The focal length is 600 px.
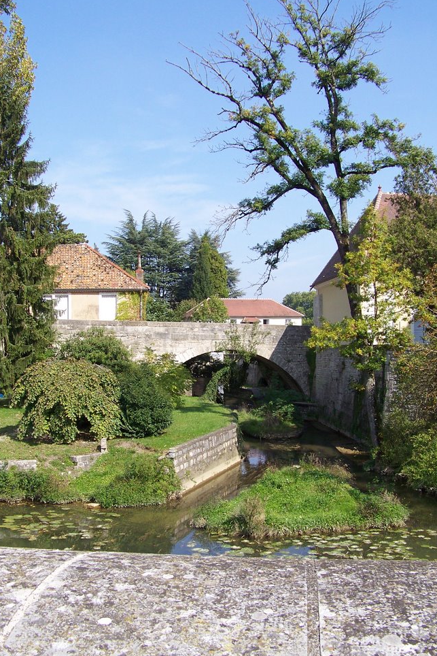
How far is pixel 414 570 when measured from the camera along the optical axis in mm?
2172

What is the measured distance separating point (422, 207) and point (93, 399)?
453 inches

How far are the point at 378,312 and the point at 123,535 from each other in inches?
339

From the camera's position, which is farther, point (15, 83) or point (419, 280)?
point (15, 83)

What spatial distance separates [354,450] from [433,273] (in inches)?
260

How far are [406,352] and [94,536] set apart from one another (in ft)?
28.1

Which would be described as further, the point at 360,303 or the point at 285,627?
the point at 360,303

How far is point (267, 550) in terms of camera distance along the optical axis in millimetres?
9538

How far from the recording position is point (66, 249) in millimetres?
30035

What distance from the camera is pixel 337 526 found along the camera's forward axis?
10762 mm

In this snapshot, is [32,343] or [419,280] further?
[32,343]

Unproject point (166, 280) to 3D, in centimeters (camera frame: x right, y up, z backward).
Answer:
(-423, 381, -4835)

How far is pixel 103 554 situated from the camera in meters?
2.30

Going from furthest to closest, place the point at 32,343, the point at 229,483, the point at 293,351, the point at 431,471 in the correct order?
the point at 293,351, the point at 32,343, the point at 229,483, the point at 431,471

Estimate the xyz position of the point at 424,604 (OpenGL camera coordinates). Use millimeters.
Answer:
(657, -881, -1914)

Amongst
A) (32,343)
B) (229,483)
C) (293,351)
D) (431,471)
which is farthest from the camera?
(293,351)

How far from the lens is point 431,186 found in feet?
62.9

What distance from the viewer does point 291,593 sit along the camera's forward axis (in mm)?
1969

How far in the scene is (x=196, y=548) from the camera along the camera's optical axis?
32.3 feet

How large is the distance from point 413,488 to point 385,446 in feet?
5.79

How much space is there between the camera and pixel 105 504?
40.5ft

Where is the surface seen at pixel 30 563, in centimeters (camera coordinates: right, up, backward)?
(-68, -86, -218)

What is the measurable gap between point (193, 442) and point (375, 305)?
5835 mm
